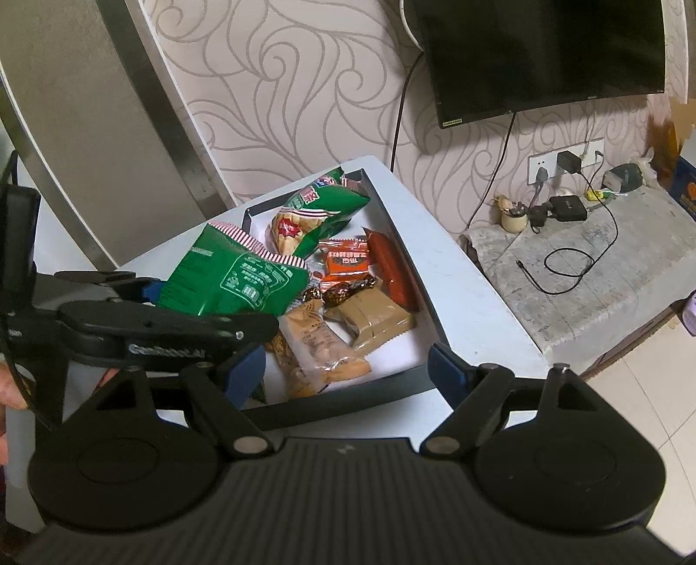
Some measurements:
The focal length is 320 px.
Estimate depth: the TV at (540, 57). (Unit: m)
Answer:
0.473
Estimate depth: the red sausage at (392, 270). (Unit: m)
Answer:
0.293
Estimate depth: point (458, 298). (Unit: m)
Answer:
0.278
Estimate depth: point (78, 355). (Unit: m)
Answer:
0.109
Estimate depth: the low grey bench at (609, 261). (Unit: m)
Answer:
0.630
